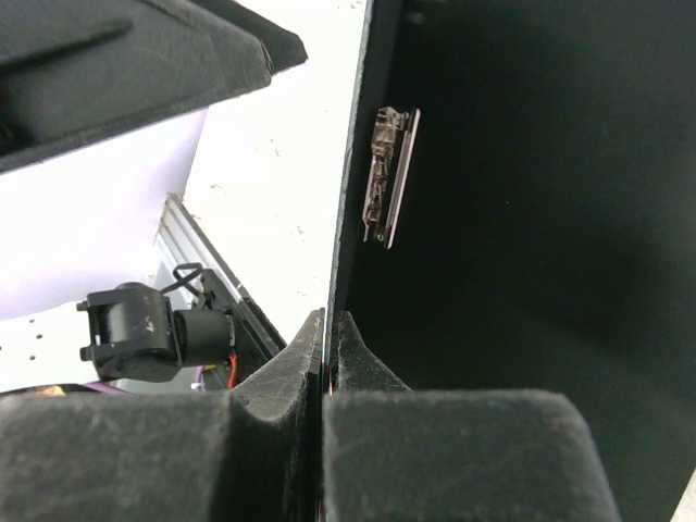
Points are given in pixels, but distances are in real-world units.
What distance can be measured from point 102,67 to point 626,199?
217mm

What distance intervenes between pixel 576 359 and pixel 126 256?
66.9 centimetres

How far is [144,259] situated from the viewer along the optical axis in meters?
0.702

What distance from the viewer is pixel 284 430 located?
4.8cm

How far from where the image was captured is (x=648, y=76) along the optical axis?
195 mm

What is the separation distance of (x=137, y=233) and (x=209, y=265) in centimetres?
21.0

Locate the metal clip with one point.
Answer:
(386, 175)

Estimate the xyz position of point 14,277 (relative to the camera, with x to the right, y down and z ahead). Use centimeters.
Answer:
(-48.2, 2.0, 60.3)

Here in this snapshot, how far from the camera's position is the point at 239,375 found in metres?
0.467

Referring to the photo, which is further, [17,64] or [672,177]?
[672,177]

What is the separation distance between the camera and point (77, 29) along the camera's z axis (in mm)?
104

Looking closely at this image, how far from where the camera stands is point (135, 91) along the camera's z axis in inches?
4.38

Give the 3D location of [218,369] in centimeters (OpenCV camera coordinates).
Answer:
(-15.6, 12.3, 49.8)

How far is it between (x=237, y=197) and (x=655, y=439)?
1.463ft

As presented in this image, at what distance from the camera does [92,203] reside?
612 mm

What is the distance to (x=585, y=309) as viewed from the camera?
0.213 meters

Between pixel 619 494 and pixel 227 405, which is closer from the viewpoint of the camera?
pixel 227 405

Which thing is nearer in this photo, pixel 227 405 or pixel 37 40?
pixel 227 405
